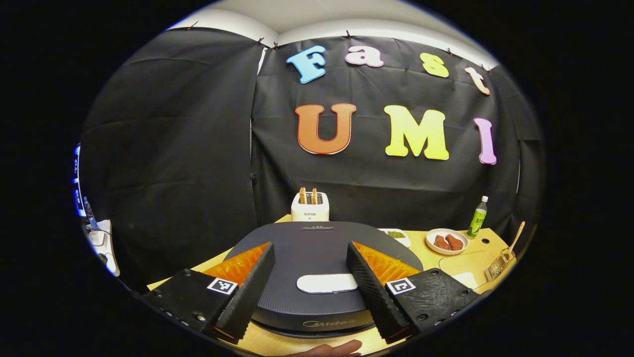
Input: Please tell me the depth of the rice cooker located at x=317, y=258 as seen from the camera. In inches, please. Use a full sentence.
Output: The distance between the lens and the rice cooker located at x=317, y=258 is 6.1in.
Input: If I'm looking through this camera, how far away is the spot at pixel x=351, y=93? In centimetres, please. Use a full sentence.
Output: The range from the camera to the spot at pixel x=351, y=93 is 69.3cm.
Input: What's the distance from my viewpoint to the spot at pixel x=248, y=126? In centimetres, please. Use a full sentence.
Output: The range from the camera to the spot at pixel x=248, y=126 is 79.1cm.
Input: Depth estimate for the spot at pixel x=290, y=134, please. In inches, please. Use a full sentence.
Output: The camera sees the spot at pixel x=290, y=134 at a depth of 31.1in.
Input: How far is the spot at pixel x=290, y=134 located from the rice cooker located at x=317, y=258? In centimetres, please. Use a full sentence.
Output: The real-world distance between the spot at pixel x=290, y=134 and the rice cooker located at x=317, y=258 is approximately 74.6cm.
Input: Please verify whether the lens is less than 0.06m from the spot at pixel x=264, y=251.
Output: no
